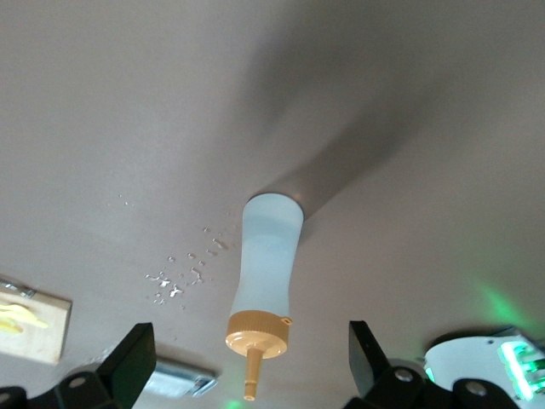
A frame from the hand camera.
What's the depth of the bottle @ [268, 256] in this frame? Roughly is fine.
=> 32 centimetres
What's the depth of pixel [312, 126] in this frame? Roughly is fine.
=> 31 centimetres
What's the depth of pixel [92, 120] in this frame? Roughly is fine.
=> 33 centimetres
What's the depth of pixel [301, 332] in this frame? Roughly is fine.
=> 60 centimetres
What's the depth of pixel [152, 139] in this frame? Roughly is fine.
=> 33 centimetres
